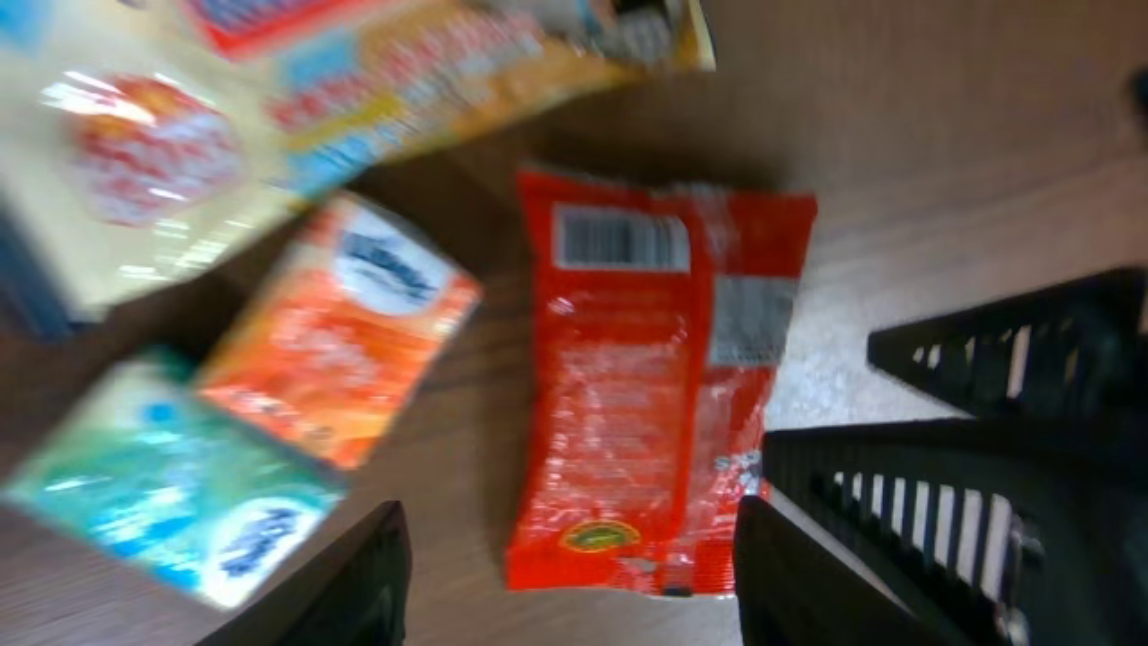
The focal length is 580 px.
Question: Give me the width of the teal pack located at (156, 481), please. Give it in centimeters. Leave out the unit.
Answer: 5.2

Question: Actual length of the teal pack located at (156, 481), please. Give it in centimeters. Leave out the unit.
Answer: 7.4

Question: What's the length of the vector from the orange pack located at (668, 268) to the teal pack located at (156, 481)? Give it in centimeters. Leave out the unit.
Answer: 16.9

